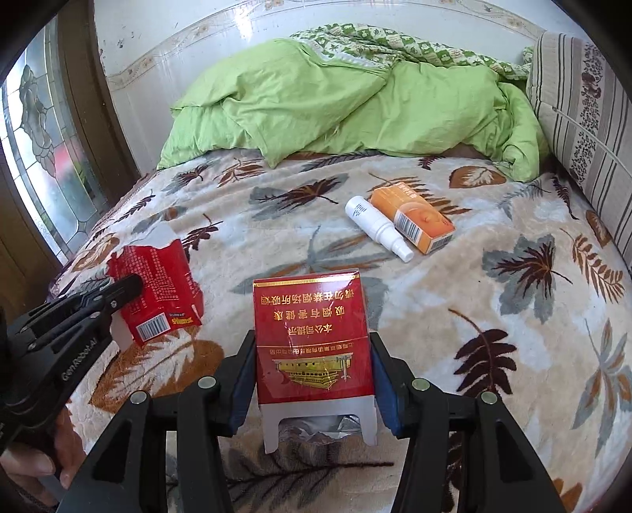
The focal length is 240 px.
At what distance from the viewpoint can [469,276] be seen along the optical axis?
0.686ft

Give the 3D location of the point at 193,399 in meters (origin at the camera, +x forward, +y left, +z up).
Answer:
(0.066, 0.040, -0.043)

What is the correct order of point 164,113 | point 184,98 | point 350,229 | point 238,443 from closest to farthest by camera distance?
point 238,443, point 350,229, point 184,98, point 164,113

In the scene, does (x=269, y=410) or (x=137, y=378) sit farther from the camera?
(x=137, y=378)

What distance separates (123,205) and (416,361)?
0.75m

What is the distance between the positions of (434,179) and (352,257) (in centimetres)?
24.3

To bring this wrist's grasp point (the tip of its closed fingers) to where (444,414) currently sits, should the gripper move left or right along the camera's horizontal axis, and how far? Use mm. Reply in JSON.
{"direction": "right", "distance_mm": 41}

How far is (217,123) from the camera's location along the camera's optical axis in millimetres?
475

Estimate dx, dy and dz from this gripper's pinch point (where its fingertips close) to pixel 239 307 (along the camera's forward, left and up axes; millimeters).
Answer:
(96, 70, 2)

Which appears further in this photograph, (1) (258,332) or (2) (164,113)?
(2) (164,113)

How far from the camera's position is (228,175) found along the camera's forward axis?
0.47 m

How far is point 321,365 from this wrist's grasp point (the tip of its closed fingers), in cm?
2.6

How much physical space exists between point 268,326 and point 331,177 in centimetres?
32.9

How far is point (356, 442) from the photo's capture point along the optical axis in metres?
0.13

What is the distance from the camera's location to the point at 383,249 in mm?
254

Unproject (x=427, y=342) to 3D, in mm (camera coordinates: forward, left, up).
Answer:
(170, -92, -55)

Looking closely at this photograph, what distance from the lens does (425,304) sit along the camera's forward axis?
0.640ft

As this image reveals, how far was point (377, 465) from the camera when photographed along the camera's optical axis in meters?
0.11

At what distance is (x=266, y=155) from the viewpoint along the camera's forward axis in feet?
1.50

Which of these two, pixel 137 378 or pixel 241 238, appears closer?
pixel 137 378

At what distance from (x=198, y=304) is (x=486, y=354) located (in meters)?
0.24

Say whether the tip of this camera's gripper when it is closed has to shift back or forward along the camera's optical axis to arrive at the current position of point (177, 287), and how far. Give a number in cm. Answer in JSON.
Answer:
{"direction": "forward", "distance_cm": 3.9}

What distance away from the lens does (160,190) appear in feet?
1.68

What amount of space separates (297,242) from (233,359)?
0.20 meters

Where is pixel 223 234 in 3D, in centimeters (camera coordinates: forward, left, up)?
(29.9, 11.5, 5.0)

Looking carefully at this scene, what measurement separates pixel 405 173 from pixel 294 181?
0.639ft

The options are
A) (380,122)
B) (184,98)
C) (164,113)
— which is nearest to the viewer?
(380,122)
